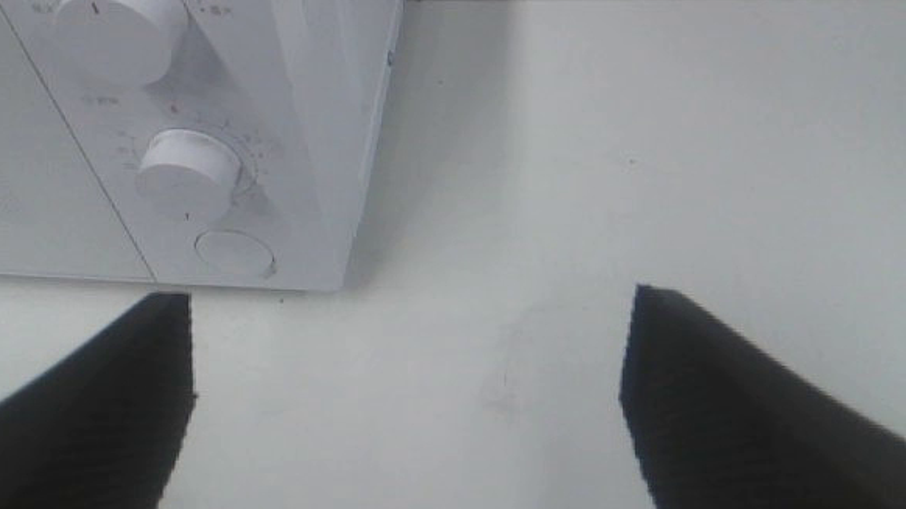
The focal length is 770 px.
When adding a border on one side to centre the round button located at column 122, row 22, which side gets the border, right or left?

Left

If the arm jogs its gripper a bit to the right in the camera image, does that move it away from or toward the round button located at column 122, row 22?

Away from

